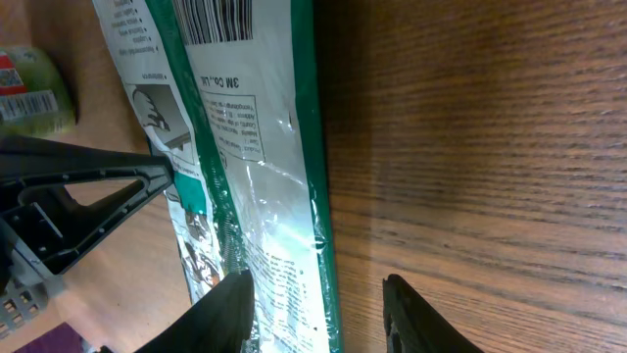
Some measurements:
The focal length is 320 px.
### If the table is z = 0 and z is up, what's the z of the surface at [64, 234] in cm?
5.9

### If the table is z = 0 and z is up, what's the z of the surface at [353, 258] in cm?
0.0

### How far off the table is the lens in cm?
9.6

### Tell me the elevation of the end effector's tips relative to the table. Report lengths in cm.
3.9

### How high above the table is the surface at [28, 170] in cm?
6.3

